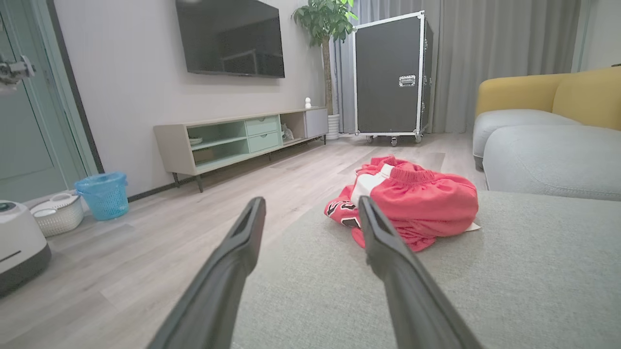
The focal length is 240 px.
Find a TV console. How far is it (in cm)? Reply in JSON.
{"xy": [242, 138], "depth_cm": 206.0}
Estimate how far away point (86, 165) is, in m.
1.507
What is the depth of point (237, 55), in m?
2.203
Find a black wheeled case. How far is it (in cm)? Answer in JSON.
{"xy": [390, 75], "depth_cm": 254.0}
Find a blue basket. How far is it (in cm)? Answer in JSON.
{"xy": [103, 194], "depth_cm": 137.0}
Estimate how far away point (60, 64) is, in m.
1.298
